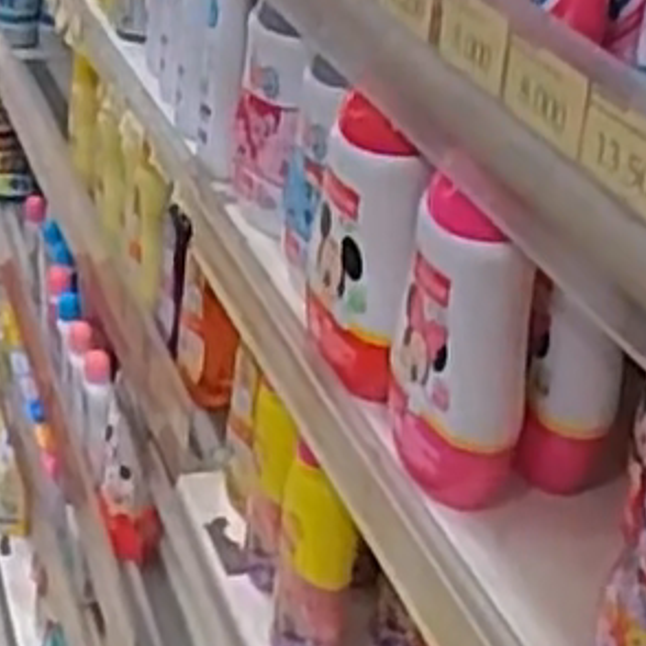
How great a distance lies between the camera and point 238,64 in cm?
85.8

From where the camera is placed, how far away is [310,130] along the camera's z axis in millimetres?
748

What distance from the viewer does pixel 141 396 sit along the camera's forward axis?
1.140 meters

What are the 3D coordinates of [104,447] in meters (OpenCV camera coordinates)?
(-0.192, 0.108, 1.214)

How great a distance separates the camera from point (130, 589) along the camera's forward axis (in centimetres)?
118.8

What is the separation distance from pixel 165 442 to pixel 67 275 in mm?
326

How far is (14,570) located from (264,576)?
3.740 feet

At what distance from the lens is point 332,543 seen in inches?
29.99

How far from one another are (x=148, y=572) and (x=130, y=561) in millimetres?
24

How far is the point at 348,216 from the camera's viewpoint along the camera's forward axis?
65.5 cm

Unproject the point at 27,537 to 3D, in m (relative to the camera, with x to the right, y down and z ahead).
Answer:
(-0.407, 0.294, 1.917)

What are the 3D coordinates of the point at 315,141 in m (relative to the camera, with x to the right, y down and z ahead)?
(-0.004, -0.098, 0.737)

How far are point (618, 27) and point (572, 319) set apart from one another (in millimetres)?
151

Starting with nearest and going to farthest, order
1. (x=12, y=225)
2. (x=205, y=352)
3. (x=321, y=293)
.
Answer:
(x=321, y=293), (x=205, y=352), (x=12, y=225)

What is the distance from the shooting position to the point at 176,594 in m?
1.174

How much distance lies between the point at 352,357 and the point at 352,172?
3.71 inches

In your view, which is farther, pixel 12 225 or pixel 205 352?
pixel 12 225

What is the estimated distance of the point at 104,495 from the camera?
121.1cm

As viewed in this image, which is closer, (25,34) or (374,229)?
(374,229)

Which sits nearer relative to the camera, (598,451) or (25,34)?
(598,451)

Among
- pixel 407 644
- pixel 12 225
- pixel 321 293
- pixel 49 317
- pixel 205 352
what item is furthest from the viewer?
pixel 12 225

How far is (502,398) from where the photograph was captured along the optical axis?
2.053ft

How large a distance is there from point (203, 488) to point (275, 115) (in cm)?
28.4
